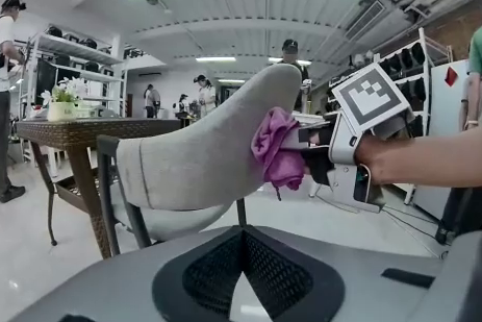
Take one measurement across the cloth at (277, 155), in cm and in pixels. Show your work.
Real span ~ 13.6 cm
Endpoints: (271, 110), (282, 187)
Span in pixels = sqrt((282 - 271)**2 + (187 - 110)**2) = 78 px
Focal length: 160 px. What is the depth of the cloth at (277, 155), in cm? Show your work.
Distance from the camera = focal length * real span / span in pixels = 160 * 13.6 / 78 = 27.9 cm
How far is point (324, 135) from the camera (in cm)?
19.3
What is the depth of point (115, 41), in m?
2.806
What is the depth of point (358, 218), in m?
1.095
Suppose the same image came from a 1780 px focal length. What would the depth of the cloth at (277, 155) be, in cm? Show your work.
Distance from the camera = focal length * real span / span in pixels = 1780 * 13.6 / 78 = 310.4 cm
